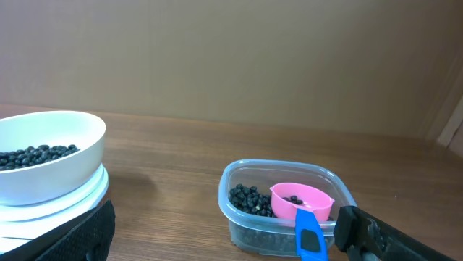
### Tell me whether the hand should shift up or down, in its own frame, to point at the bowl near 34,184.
Down

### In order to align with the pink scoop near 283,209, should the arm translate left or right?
Right

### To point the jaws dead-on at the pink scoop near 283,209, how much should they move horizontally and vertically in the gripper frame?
63 millimetres to the right, 126 millimetres down

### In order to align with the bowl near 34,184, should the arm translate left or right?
Left

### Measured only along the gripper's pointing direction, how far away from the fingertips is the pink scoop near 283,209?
138 millimetres

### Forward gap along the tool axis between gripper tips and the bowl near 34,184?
132 millimetres

